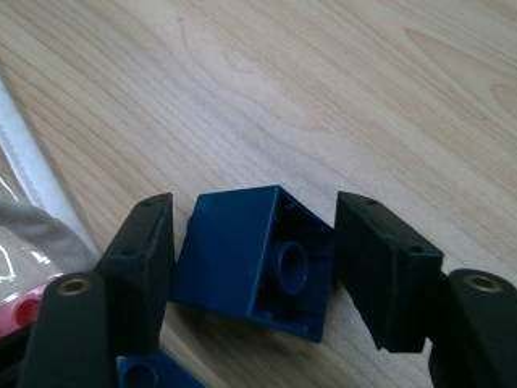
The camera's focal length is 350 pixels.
the tipped blue brick @ 249,259 - width = 3.7 cm
the tipped blue brick @ 249,259 depth (from camera) = 7.6 cm
